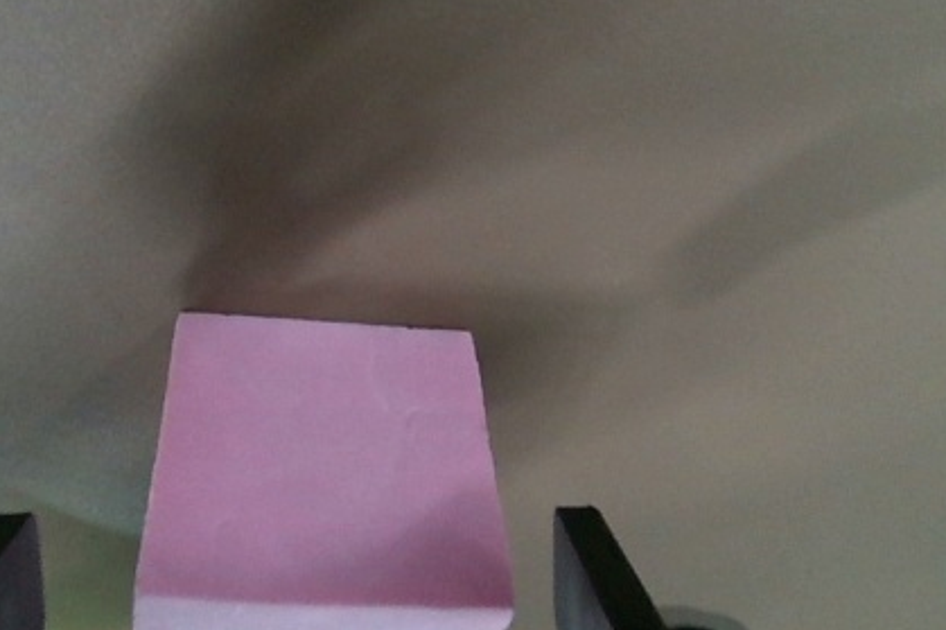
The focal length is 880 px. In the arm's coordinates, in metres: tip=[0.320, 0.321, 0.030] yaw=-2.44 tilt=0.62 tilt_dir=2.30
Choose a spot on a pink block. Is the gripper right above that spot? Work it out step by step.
Pink block: at (319, 549)
Where the gripper would land: (300, 520)
Gap right in the image ≈ 0.004 m
Gap up in the image ≈ 0.016 m (measured parallel to the ground, though from here the point appears below the landing spot)
Image right, in the arm's axes = (cos(yaw), sin(yaw)) = (cos(-2.44), sin(-2.44)) = (-0.764, -0.645)
Image up, in the arm's axes = (-sin(yaw), cos(yaw)) = (0.645, -0.764)
Move = gap right * image right + gap up * image up = 0.004 * (-0.764, -0.645) + 0.016 * (0.645, -0.764) = (0.007, -0.015) m
New position = tip + move = (0.320, 0.321) + (0.007, -0.015) = (0.327, 0.306) m
Distance to move = sqrt(0.007^2 + (-0.015)^2) = 0.017 m
Lined up (within 0.02 m)? 0.017 < 0.02, so yes
